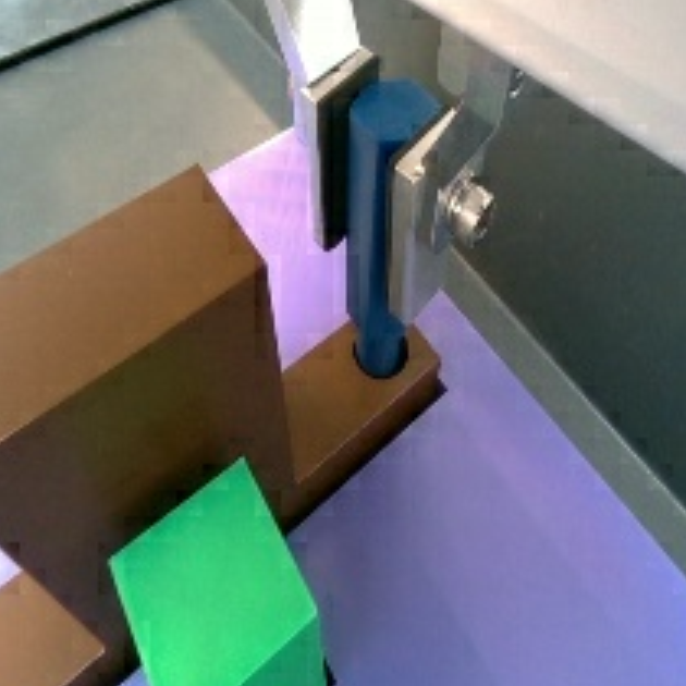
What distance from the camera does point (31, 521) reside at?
9.0 centimetres

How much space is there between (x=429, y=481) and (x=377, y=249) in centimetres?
6.2

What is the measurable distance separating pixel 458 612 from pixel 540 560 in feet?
0.10

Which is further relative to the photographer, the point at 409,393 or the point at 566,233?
the point at 566,233

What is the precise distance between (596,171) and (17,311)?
0.717 ft

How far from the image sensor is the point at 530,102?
0.24 m

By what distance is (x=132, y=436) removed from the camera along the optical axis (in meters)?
0.10

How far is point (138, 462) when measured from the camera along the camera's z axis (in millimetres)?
100

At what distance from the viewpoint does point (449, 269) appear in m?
0.28

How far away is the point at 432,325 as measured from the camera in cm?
19.7

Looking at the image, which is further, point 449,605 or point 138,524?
point 449,605

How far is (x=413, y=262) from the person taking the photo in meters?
0.13

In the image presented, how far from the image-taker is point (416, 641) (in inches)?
5.64

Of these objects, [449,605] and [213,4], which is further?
[213,4]

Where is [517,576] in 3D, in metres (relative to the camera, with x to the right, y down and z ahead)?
(0.053, 0.053, 0.152)

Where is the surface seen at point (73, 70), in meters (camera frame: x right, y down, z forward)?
(-0.195, -0.148, 0.371)

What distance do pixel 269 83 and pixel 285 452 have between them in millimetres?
283

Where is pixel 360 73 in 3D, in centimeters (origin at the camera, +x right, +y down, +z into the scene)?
(0.5, -5.1, 12.9)

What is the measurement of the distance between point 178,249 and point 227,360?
0.02 metres

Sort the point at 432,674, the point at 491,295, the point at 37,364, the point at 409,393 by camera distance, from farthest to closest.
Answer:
the point at 491,295 > the point at 409,393 > the point at 432,674 > the point at 37,364

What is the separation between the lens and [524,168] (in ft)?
0.81

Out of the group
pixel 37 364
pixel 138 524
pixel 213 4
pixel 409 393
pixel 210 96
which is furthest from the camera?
pixel 213 4
